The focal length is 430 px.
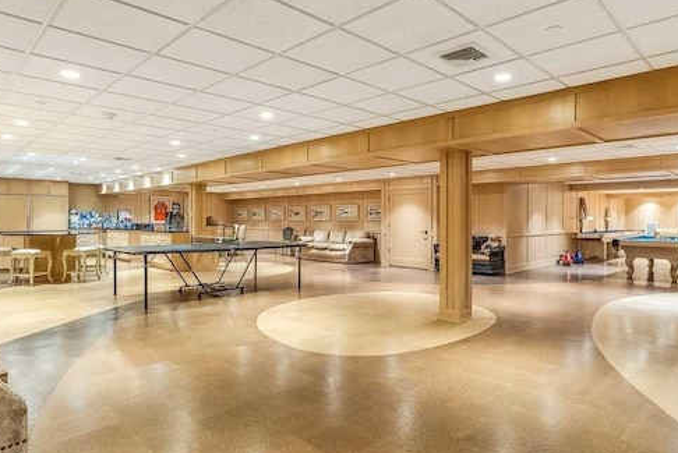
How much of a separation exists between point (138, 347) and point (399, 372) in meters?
2.76

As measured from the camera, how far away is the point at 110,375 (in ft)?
12.7

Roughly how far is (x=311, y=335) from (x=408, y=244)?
25.5ft

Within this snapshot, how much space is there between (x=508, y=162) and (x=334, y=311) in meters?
5.26

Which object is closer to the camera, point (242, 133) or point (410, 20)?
point (410, 20)

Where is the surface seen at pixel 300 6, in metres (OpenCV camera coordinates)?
(-0.23, -1.37, 2.72)

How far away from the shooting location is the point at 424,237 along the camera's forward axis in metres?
12.1

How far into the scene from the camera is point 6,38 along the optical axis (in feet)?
10.8

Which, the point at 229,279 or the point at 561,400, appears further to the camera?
the point at 229,279

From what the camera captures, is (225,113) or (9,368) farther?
(225,113)

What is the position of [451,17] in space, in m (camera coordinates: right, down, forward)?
(0.74, -1.38, 2.83)

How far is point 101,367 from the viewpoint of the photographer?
4.08m

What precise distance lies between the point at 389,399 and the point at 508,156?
6305 mm

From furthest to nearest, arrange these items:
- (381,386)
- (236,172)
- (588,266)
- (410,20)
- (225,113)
(588,266)
(236,172)
(225,113)
(381,386)
(410,20)

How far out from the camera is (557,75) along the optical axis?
153 inches

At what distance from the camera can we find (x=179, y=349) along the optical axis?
463cm

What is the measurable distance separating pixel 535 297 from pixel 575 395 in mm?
4471

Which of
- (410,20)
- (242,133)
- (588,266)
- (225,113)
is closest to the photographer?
(410,20)

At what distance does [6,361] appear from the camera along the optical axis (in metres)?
4.23

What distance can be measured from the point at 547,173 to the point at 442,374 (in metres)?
7.36

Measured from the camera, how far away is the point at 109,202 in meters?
17.3

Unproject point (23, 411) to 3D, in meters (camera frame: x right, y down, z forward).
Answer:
(-1.75, 1.03, 2.50)

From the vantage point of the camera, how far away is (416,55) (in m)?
3.47
